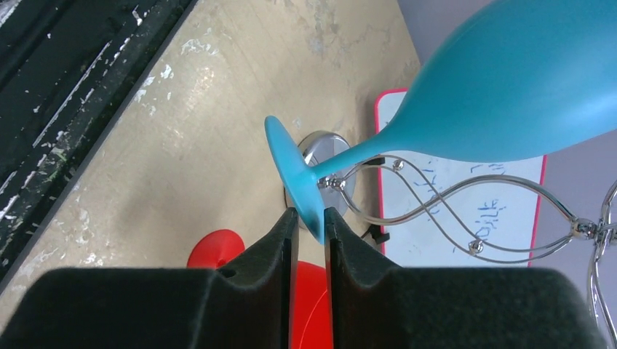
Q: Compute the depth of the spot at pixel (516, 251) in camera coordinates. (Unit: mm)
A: 618mm
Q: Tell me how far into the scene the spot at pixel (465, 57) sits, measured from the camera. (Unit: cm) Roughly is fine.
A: 13cm
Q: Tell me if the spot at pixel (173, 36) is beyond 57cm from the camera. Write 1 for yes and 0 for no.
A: 0
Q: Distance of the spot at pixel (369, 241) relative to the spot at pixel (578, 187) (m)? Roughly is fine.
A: 0.48m
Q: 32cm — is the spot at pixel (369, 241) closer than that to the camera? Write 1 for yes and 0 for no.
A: 0
